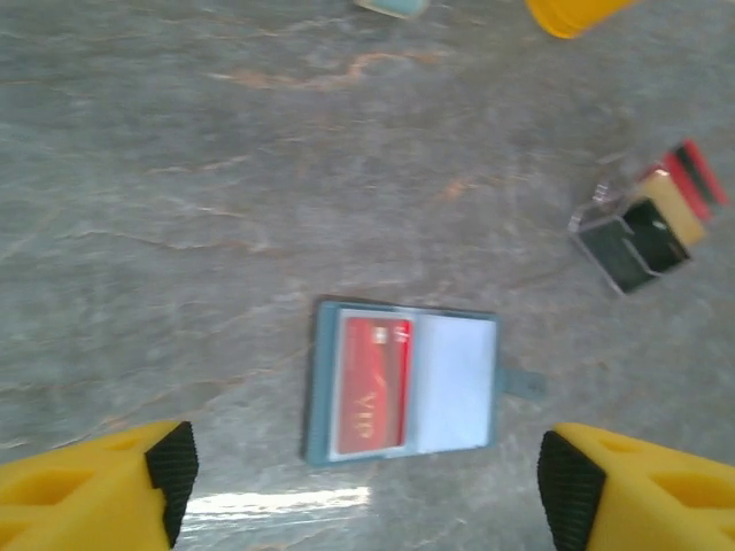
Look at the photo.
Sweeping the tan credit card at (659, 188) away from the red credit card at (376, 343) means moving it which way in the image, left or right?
right
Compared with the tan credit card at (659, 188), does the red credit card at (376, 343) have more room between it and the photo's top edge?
yes
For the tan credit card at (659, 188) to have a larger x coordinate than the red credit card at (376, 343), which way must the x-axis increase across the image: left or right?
right
